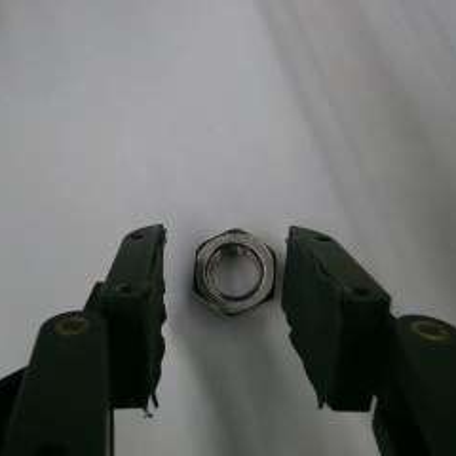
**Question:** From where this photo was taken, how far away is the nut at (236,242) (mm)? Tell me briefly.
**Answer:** Along the camera's viewing axis, the nut at (236,242) is 96 mm out.

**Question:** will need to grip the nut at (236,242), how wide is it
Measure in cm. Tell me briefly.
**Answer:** To grasp the nut at (236,242), the gripper must open about 2.0 cm.

